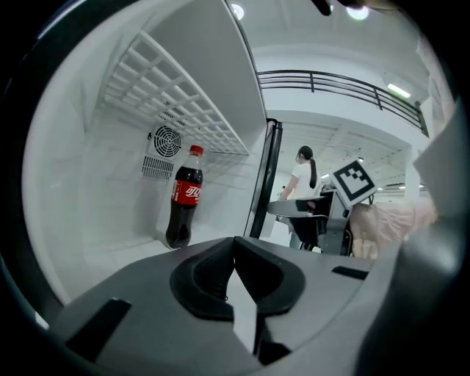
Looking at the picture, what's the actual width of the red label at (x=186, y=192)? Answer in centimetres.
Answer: 5.8 cm
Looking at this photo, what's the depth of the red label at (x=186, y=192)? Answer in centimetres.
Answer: 21.9 cm
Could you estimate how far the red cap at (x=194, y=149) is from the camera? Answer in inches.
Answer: 9.1 in
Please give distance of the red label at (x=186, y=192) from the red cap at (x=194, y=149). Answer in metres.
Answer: 0.097 m
